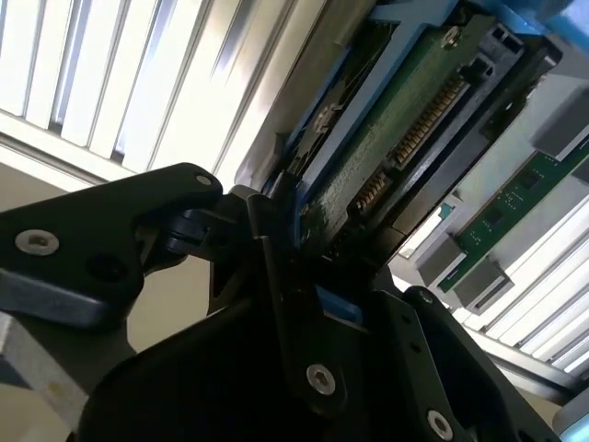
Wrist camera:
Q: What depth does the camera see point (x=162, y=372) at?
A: 6.3 centimetres
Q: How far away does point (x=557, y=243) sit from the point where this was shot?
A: 26.3 centimetres
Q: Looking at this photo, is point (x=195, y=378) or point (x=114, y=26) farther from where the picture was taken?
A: point (x=114, y=26)
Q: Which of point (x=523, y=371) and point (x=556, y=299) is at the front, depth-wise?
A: point (x=556, y=299)
